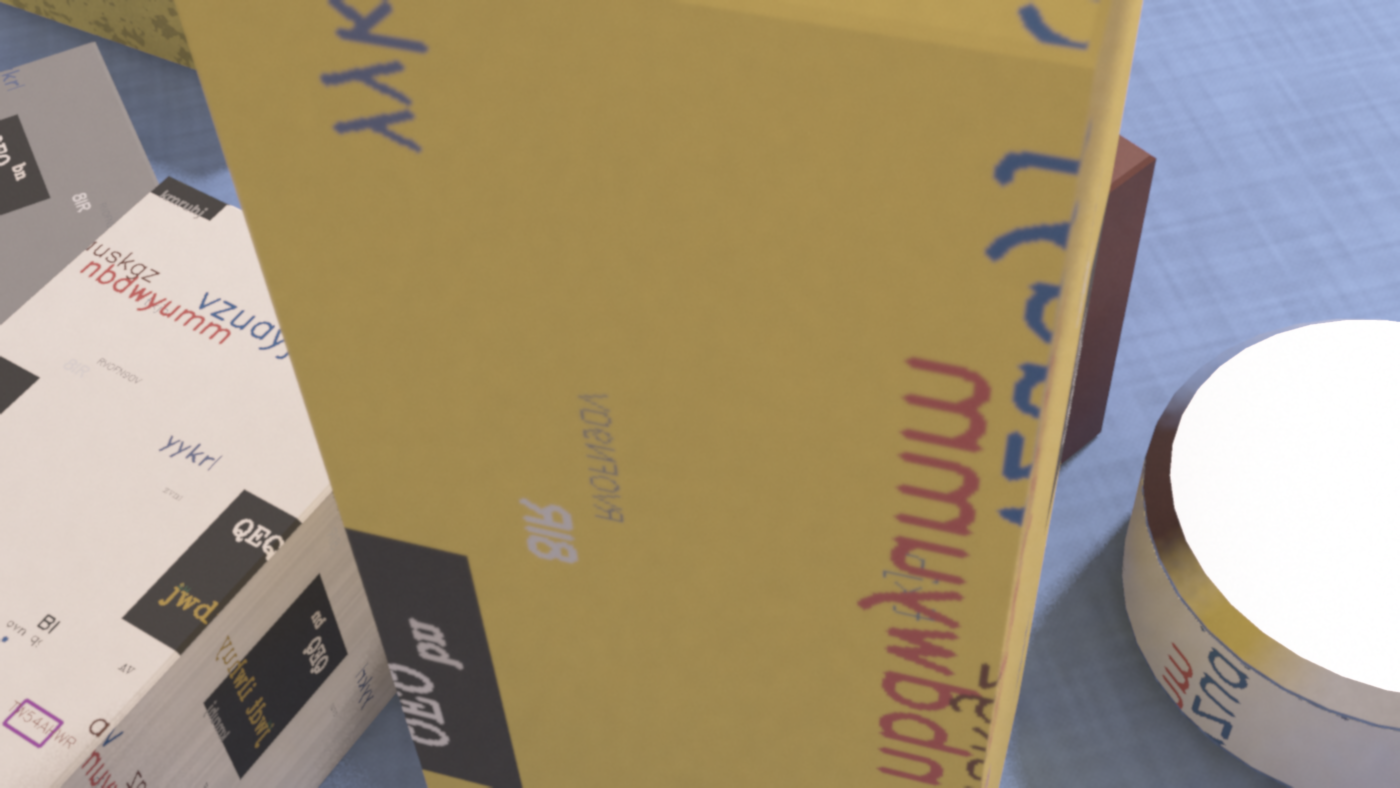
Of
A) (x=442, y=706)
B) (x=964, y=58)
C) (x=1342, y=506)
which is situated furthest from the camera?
(x=1342, y=506)

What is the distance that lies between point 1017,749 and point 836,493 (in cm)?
16.5

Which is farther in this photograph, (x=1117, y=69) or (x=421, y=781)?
(x=421, y=781)

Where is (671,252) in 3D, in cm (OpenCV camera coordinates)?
(-0.2, -1.2, 15.6)

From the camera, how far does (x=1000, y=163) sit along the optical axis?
13.7 centimetres

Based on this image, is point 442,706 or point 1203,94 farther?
point 1203,94

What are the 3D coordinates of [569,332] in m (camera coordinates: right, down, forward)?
(-0.012, -0.005, 0.168)

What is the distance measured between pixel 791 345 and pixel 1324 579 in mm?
174

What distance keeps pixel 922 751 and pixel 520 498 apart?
0.176 feet

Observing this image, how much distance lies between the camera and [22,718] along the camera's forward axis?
265 millimetres

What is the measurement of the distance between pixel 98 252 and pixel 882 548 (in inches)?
7.53

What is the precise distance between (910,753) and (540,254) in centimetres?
7.9

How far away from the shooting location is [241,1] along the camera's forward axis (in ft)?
0.484

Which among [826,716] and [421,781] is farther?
[421,781]

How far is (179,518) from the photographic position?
0.286 metres

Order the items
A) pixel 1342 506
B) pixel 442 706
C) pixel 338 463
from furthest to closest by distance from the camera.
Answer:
pixel 1342 506 > pixel 442 706 > pixel 338 463

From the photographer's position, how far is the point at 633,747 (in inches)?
8.90

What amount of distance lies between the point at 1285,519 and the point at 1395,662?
0.030m

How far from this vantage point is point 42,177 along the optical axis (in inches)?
15.17

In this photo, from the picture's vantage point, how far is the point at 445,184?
157 mm

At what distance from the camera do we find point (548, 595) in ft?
0.670

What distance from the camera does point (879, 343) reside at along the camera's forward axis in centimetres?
15.7

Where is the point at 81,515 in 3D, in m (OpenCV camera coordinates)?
(-0.094, 0.019, 0.287)
